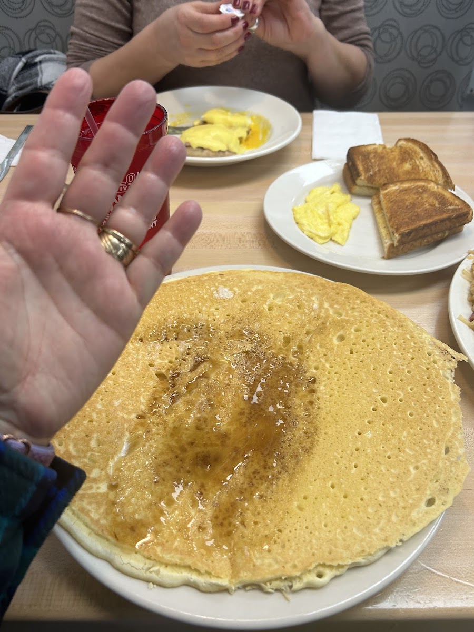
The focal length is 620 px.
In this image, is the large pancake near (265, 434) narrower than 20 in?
Yes.

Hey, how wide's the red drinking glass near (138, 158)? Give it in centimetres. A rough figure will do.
9 cm.

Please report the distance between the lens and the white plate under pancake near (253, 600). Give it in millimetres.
404 mm.

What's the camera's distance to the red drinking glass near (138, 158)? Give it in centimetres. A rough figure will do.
55 cm.

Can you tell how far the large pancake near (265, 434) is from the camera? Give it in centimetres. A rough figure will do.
47 cm.

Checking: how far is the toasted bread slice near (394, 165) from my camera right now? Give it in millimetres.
771 mm.

